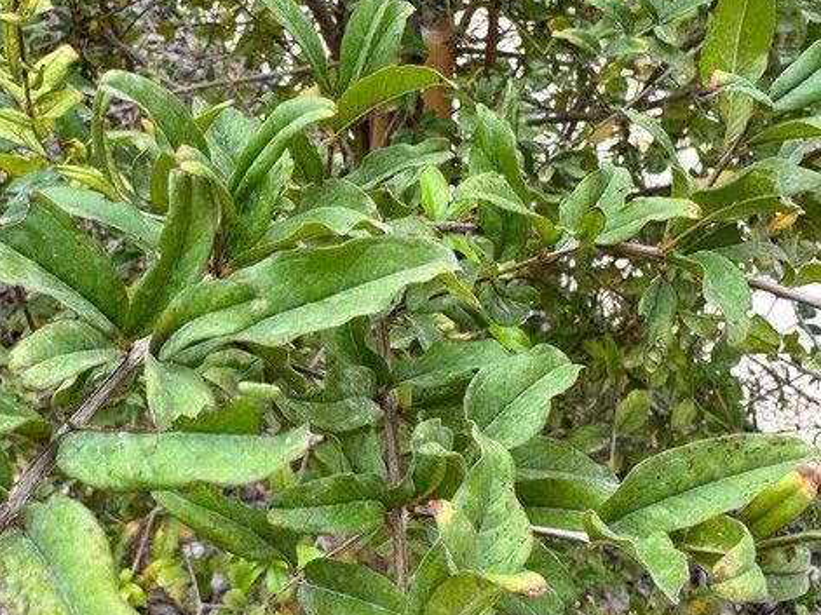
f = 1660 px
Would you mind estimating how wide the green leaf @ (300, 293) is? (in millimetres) It measures about 21 mm.
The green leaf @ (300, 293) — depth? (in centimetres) 42.7 cm.
